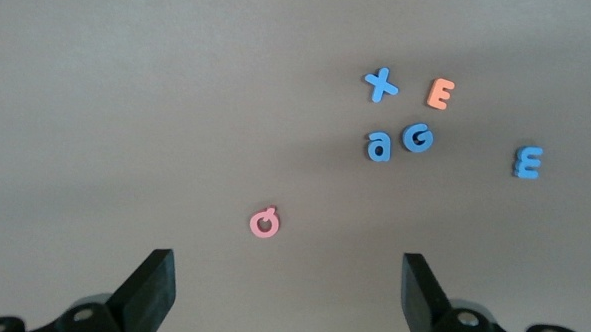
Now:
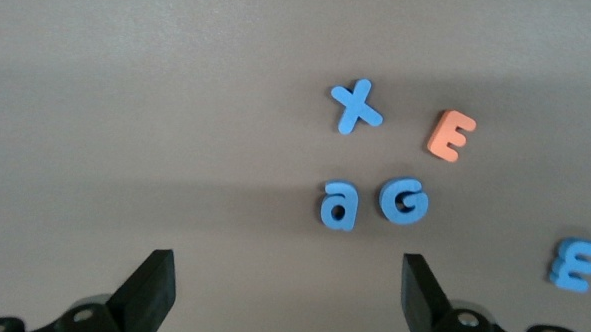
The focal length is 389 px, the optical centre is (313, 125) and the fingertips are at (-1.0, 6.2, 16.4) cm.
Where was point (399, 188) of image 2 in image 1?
[414, 130]
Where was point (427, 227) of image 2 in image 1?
[434, 152]
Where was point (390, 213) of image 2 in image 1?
[410, 146]
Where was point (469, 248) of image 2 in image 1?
[462, 162]
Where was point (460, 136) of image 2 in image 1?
[446, 93]
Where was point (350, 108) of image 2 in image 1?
[378, 86]
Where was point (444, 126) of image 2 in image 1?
[435, 88]
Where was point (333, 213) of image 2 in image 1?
[376, 152]
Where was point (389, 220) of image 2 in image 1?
[410, 151]
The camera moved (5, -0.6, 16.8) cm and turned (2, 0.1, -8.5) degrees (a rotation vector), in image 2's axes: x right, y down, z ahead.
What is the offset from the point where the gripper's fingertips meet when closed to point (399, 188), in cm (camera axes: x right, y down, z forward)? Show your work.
Same point in image 1: (414, 130)
Lens distortion: small
Without the rotation = (414, 130) rotated by (-2, -0.1, 8.5) degrees = (411, 158)
Disparity in y = 158 - 188 = -30 px
Pixels from centre = 158 - 125 = 33 px
Depth = (focal length * move down - pixels from centre * move ahead) / disparity = (389 * (-0.6) - 33 * 16.8) / (-30) = (-233.4 - 554.4) / (-30) = -787.8 / (-30) = 26.3 cm
Right of the camera = (x - centre x) * depth / focal length = (399 - 313) * 26.3 / 389 = 5.8 cm
Down from the camera = (y - centre y) * depth / focal length = (188 - 125) * 26.3 / 389 = 4.3 cm
Offset = (right, down, depth) - fingertips = (5.8, 4.3, 26.3) - (-1.0, 6.2, 16.4) = (6.8, -1.9, 9.9) cm
Between the fingers? no
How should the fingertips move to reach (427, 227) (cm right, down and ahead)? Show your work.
Same point in image 1: (434, 152)
Lens distortion: small
Without the rotation = (434, 152) rotated by (-2, -0.1, 8.5) degrees = (427, 183)
Disparity in y = 183 - 227 = -44 px
Pixels from centre = 183 - 125 = 58 px
Depth = (focal length * move down - pixels from centre * move ahead) / disparity = (389 * (-0.6) - 58 * 16.8) / (-44) = (-233.4 - 974.4) / (-44) = -1207.8 / (-44) = 27.4 cm
Right of the camera = (x - centre x) * depth / focal length = (427 - 313) * 27.4 / 389 = 8.0 cm
Down from the camera = (y - centre y) * depth / focal length = (227 - 125) * 27.4 / 389 = 7.2 cm
Offset = (right, down, depth) - fingertips = (8.0, 7.2, 27.4) - (-1.0, 6.2, 16.4) = (9.0, 1.0, 11.0) cm
Between the fingers? no
